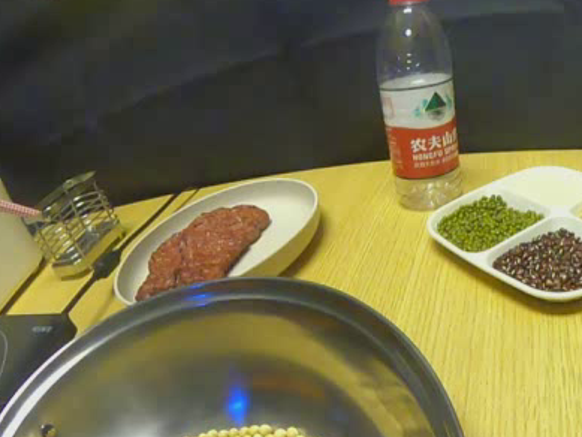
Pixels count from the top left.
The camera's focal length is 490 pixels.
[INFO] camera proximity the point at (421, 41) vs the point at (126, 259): the point at (421, 41)
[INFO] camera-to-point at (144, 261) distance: 19.0 in
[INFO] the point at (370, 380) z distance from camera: 7.4 in
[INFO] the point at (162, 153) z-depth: 27.5 in
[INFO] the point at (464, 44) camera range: 18.3 in
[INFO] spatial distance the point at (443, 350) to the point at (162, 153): 22.1 in
